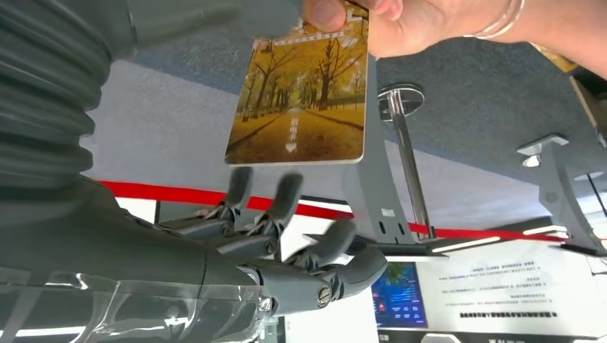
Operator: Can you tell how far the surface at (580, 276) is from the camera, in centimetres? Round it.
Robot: 564 cm
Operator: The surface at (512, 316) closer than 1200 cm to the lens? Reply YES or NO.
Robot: YES
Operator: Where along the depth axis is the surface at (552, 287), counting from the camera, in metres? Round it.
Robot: 5.90 m
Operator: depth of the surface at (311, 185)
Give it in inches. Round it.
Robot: 133 in
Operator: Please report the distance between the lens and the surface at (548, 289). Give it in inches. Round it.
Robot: 234 in
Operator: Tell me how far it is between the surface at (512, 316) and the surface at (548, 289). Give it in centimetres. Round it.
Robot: 90 cm
